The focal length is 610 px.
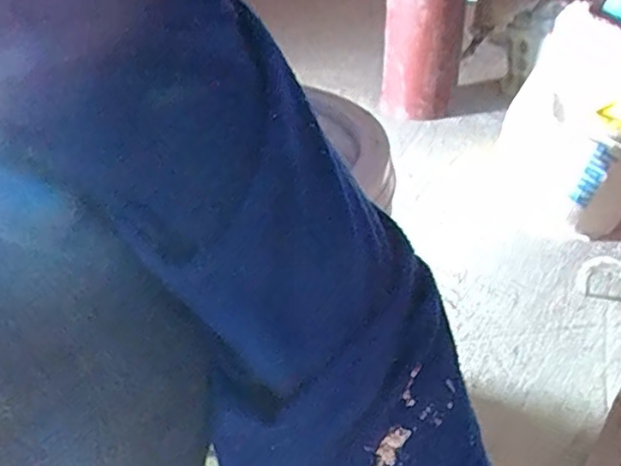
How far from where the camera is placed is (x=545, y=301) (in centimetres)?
84.0

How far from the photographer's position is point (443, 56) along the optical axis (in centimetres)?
125.0

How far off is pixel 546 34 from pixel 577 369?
2.177ft

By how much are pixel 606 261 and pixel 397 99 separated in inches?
25.91

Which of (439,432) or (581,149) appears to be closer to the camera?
(439,432)

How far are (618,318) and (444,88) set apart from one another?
663 mm

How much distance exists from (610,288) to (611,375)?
169mm

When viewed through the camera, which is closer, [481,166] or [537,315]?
[537,315]

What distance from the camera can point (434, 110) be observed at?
4.501ft

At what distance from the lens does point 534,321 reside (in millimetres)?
808

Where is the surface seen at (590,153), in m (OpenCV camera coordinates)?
(0.440, -0.124, 0.956)

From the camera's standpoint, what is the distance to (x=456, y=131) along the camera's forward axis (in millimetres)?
1259

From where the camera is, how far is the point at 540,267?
3.098 feet

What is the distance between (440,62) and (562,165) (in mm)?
377

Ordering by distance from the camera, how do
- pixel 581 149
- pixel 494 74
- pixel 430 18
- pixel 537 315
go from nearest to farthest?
pixel 537 315
pixel 581 149
pixel 430 18
pixel 494 74

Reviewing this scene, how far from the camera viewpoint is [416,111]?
4.404 feet

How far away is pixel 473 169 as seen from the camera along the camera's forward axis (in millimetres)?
1243

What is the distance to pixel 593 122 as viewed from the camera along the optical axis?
3.065ft

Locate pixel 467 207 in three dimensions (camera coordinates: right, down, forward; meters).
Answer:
(0.336, -0.054, 1.305)

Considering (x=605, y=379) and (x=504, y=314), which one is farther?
(x=504, y=314)

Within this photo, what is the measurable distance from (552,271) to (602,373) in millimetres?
218

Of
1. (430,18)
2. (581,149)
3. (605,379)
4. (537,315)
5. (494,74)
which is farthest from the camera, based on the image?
(494,74)

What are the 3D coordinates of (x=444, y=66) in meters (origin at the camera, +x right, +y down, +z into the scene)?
(0.279, -0.346, 1.272)
